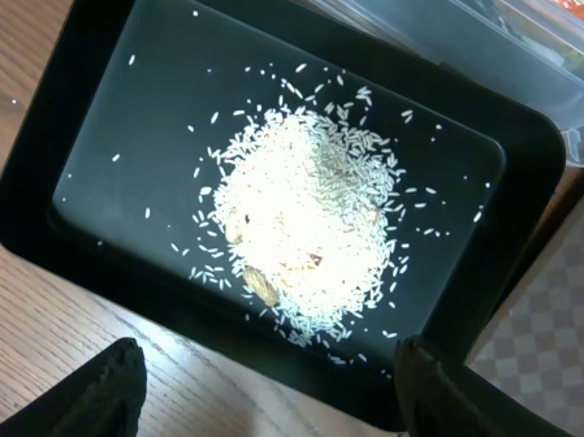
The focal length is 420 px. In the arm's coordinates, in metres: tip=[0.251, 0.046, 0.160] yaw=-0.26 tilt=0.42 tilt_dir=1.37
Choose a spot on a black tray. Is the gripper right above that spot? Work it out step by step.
Black tray: pixel (208, 27)
Spot straight below the gripper: (271, 254)
Gap right in the picture ≈ -0.039 m
Gap up in the picture ≈ 0.139 m
Picture right, in the arm's axes = (cos(yaw), sin(yaw)) = (cos(-0.26), sin(-0.26)) = (0.966, -0.257)
Picture up, in the arm's axes = (-sin(yaw), cos(yaw)) = (0.257, 0.966)
Move = gap right × picture right + gap up × picture up = -0.039 × (0.966, -0.257) + 0.139 × (0.257, 0.966) = (-0.002, 0.144) m
Goal = tip + move = (0.251, 0.046) + (-0.002, 0.144) = (0.249, 0.190) m
Distance to move = √((-0.002)² + 0.144²) = 0.144 m
Lined up (within 0.02 m)? 0.144 ≥ 0.02, so no
